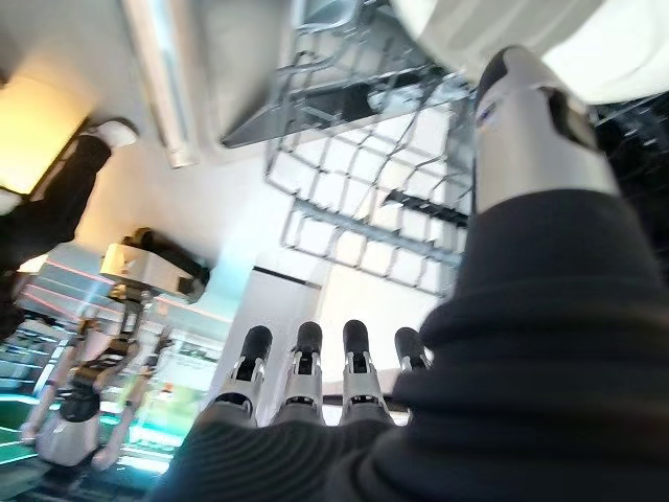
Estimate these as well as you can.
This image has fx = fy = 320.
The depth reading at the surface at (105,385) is 2.09 metres.
